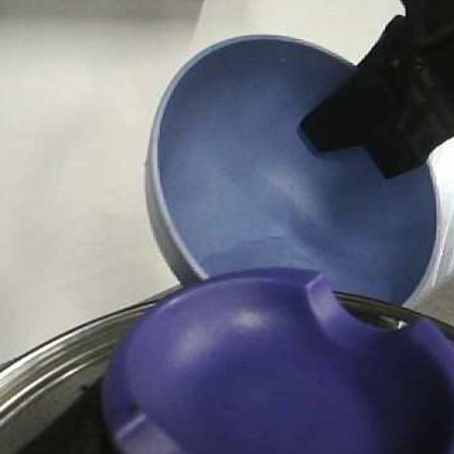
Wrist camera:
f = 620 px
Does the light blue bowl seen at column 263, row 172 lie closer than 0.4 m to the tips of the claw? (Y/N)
Y.
